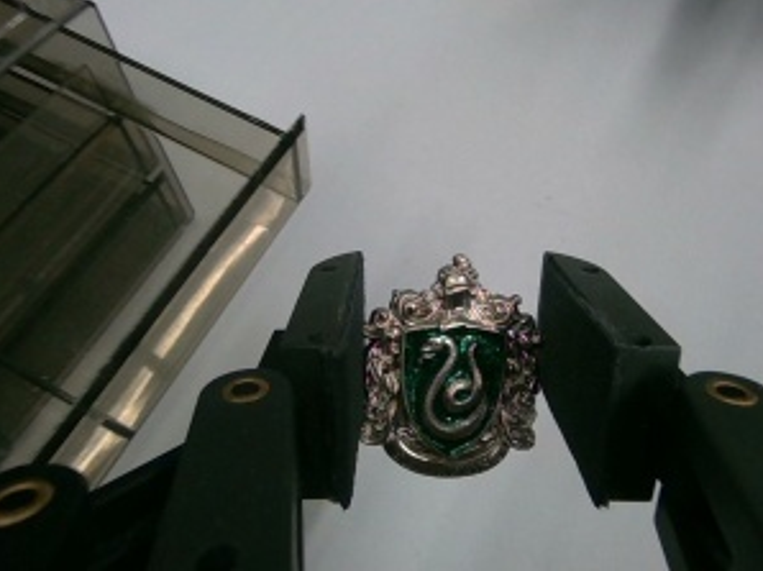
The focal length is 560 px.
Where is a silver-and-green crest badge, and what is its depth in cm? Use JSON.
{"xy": [451, 336], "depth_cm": 8.5}
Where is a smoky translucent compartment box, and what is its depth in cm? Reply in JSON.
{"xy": [83, 195], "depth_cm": 17.0}
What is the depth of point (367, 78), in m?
0.278
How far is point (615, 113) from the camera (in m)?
0.281
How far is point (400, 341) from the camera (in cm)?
8.5
